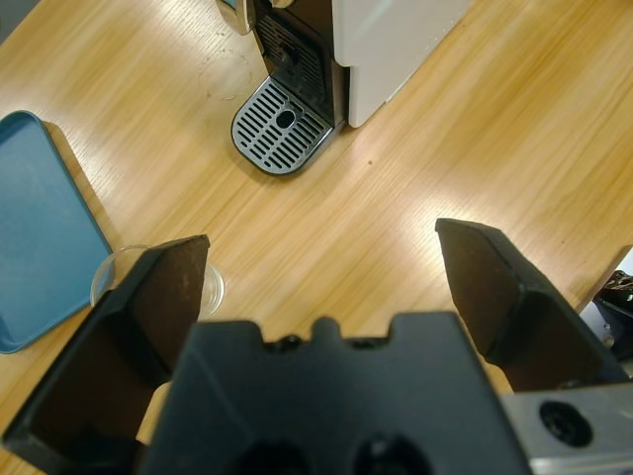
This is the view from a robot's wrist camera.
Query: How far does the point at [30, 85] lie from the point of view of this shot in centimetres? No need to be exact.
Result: ~33 centimetres
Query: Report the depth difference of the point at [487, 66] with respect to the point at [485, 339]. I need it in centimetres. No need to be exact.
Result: ~21 centimetres
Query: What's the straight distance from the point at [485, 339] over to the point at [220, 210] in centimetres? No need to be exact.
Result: ~28 centimetres
